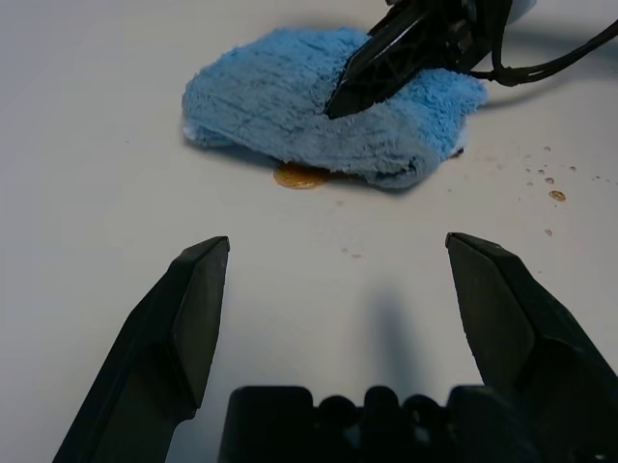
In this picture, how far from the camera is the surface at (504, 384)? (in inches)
about 3 in
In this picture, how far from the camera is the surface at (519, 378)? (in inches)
about 3 in
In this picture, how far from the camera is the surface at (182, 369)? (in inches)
about 3 in
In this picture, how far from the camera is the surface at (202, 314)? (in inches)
about 4 in
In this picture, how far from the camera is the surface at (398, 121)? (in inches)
about 8 in
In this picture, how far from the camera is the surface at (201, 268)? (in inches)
about 4 in
